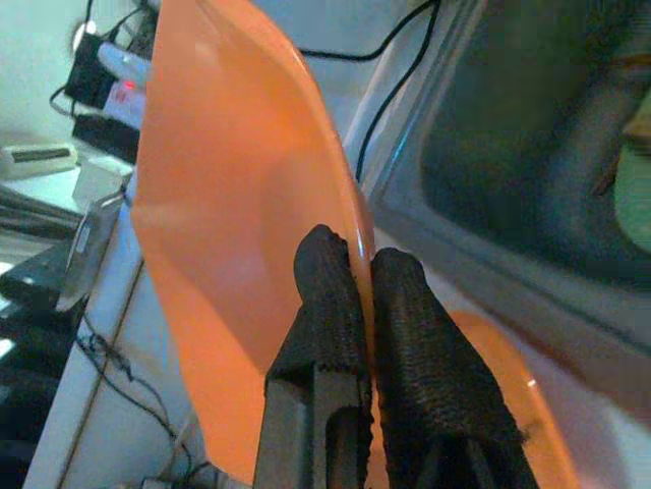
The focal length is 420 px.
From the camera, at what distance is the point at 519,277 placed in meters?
0.213

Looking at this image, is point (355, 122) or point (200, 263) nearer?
point (200, 263)

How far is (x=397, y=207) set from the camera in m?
0.387

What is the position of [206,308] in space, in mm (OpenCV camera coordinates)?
(-70, 34, 242)

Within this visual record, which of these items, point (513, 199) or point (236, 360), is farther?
point (513, 199)

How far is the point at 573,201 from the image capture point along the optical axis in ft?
1.289

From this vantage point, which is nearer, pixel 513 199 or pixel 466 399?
pixel 466 399

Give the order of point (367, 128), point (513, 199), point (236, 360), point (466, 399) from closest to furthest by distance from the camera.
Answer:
point (466, 399) → point (236, 360) → point (513, 199) → point (367, 128)

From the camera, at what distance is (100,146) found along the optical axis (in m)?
0.490

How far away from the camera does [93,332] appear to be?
18.11 inches

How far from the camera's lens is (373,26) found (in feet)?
1.505

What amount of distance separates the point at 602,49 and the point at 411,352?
1.596 feet

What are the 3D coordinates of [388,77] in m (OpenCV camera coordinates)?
(0.070, -0.197, 0.469)

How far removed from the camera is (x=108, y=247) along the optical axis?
0.455 meters

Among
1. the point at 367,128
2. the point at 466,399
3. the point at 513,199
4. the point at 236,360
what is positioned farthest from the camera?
the point at 367,128

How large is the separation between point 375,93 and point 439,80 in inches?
3.65

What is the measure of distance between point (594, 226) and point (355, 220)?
0.364 meters

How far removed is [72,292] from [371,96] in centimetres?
38.9

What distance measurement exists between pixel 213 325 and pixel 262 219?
7.2 centimetres

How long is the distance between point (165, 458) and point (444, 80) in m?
0.586

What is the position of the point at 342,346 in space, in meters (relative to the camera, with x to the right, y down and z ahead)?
(0.002, 0.015, 0.064)

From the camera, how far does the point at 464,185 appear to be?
14.95 inches

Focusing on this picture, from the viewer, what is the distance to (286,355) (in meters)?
0.066
